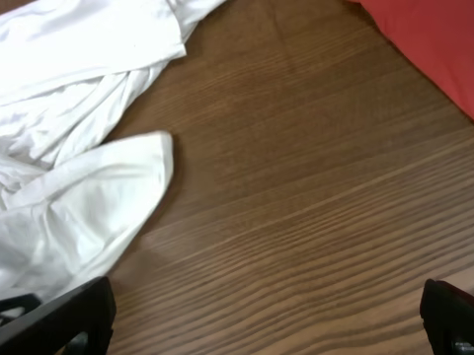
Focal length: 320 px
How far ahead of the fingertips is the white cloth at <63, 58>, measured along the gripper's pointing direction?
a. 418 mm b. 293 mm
b
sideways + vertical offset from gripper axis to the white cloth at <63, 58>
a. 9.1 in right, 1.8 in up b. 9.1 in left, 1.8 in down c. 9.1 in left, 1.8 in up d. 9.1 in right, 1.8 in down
c
